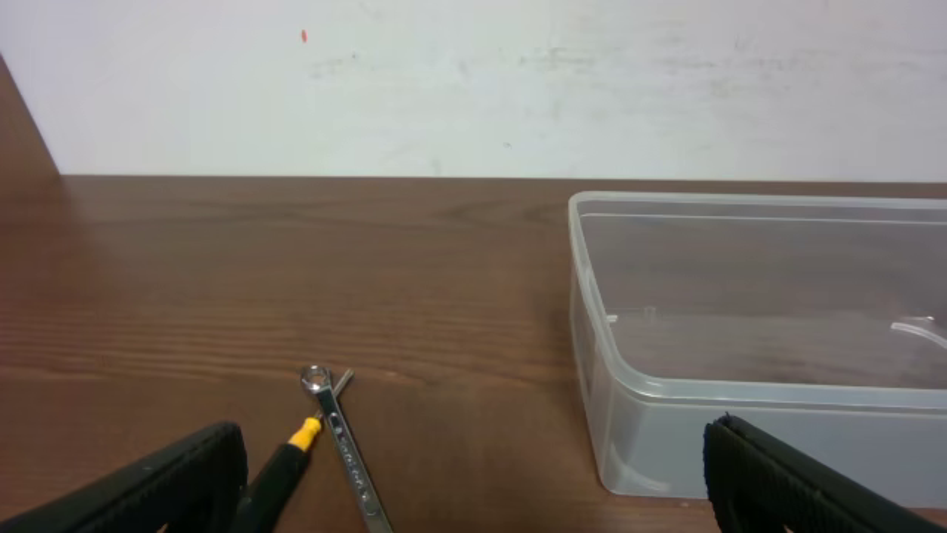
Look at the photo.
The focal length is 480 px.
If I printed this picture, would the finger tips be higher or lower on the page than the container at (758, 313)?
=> lower
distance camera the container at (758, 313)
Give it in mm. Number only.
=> 381
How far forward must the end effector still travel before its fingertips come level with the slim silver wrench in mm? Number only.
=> 197
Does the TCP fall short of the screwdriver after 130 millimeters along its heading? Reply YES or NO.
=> NO
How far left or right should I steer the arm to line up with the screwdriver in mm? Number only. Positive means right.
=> -110
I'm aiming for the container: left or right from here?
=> right
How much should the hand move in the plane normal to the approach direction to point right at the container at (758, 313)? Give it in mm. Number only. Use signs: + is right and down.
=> 224, 128
